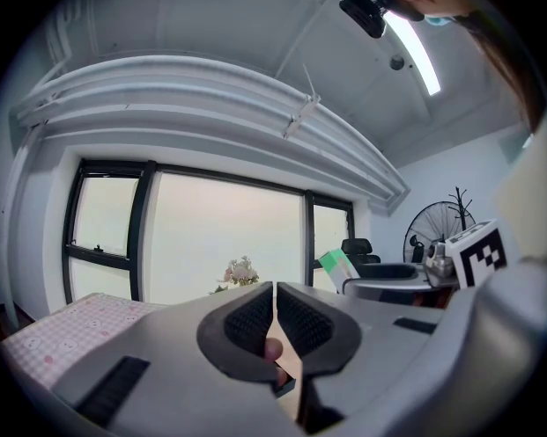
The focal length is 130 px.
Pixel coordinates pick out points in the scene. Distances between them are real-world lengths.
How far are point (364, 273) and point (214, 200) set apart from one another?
1255mm

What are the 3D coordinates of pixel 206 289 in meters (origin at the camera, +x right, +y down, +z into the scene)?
(-0.596, 0.640, 1.037)

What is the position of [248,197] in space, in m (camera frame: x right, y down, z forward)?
(-0.253, -0.217, 1.342)

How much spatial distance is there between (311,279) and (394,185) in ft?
6.542

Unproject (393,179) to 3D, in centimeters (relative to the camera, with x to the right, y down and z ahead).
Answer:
(177.4, -56.7, 153.3)

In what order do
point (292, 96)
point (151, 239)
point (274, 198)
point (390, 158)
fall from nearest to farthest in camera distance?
point (292, 96), point (151, 239), point (274, 198), point (390, 158)

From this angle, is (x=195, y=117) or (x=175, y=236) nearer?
(x=195, y=117)

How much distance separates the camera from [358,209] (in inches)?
72.53

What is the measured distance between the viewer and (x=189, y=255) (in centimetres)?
103.2

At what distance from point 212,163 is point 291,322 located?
1.209 metres

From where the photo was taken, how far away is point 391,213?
210.2 centimetres

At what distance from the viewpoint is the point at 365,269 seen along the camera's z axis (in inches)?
7.35

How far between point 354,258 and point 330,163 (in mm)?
1078

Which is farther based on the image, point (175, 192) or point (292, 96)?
point (175, 192)

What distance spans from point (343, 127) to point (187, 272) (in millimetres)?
1761

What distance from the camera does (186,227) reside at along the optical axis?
1.055m

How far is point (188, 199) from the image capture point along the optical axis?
3.591 feet

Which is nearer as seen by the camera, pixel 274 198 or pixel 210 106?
pixel 210 106

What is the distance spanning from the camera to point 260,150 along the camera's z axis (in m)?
1.085

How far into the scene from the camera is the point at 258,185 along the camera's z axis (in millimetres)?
1367

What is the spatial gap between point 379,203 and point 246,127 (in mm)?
2416

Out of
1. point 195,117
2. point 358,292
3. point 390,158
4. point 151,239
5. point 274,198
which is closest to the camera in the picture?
point 358,292

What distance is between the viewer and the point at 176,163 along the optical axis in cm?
99.2
